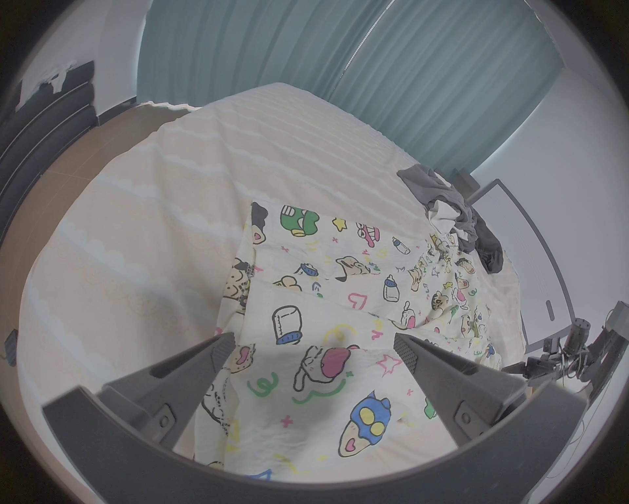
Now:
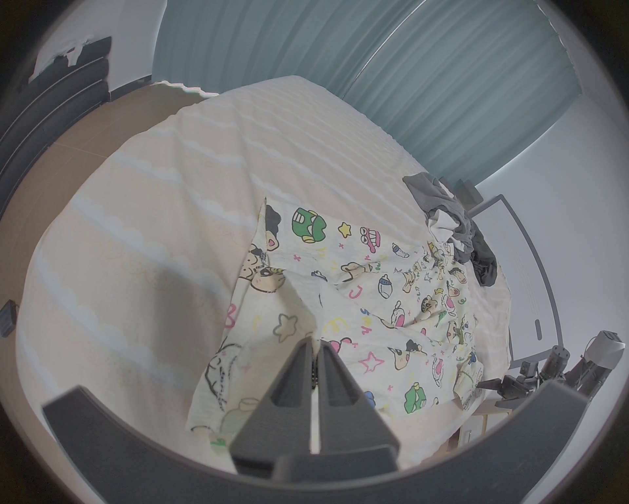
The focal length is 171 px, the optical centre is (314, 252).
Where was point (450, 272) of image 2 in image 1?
[457, 263]
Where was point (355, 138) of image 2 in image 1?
[344, 137]
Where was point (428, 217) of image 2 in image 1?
[428, 209]
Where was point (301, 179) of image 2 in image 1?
[289, 183]
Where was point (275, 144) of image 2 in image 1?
[259, 149]
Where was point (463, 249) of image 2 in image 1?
[467, 238]
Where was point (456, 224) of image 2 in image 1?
[457, 214]
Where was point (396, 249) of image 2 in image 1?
[397, 243]
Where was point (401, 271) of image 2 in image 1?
[406, 269]
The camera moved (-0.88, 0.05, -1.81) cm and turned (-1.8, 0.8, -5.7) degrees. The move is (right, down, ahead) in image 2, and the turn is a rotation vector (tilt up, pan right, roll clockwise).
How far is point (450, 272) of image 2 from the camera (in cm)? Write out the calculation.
Same point in image 1: (457, 263)
Lens distortion: too large to triangulate
Depth by eye ≈ 39.7 cm
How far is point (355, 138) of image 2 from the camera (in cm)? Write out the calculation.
Same point in image 1: (344, 137)
Lens distortion: too large to triangulate
Depth by eye ≈ 50.3 cm
